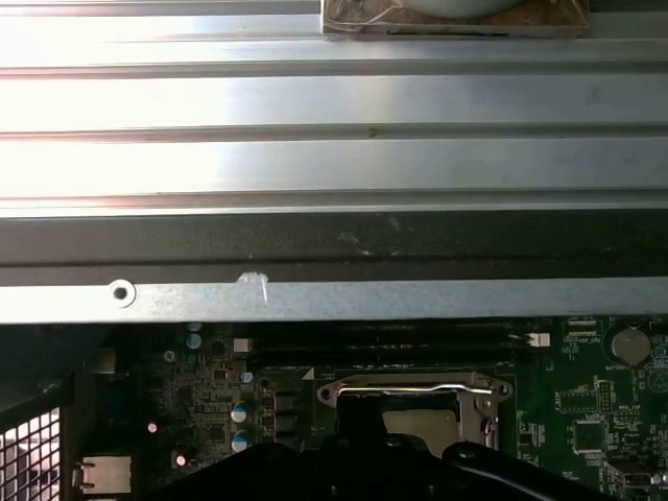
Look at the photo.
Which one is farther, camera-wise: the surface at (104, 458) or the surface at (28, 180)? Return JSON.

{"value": "surface at (28, 180)"}

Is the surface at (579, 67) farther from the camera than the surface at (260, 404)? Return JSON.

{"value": true}

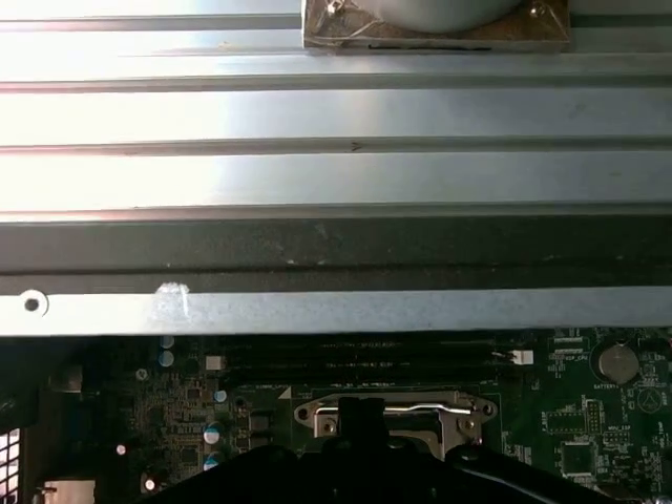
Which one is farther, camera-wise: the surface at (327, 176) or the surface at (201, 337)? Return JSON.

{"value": "surface at (327, 176)"}

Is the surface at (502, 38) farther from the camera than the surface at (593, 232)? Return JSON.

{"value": true}

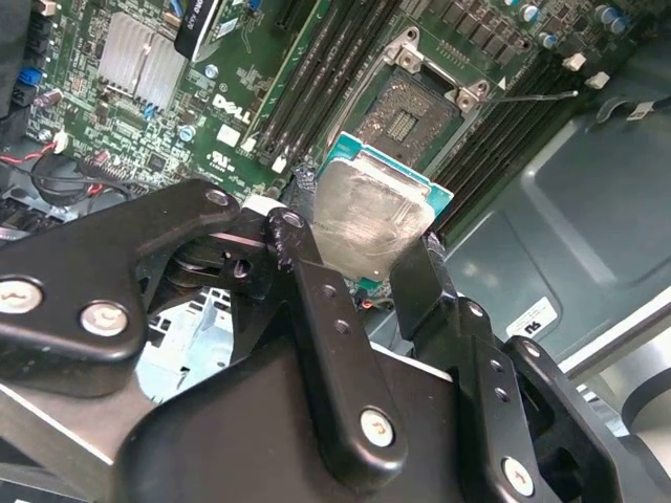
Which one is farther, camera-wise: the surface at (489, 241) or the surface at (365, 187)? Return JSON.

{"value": "surface at (489, 241)"}

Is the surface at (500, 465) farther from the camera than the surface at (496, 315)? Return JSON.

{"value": false}

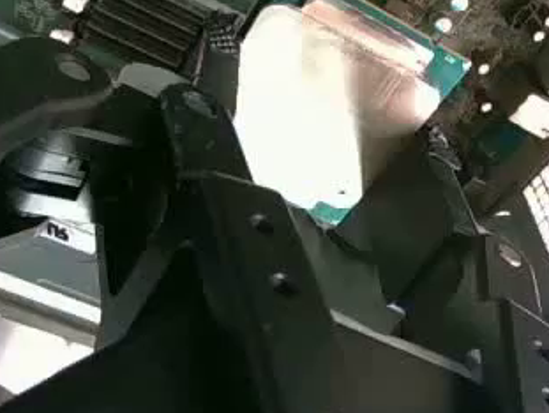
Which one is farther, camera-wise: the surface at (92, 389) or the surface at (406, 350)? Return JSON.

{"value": "surface at (406, 350)"}

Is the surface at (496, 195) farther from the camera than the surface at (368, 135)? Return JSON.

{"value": true}

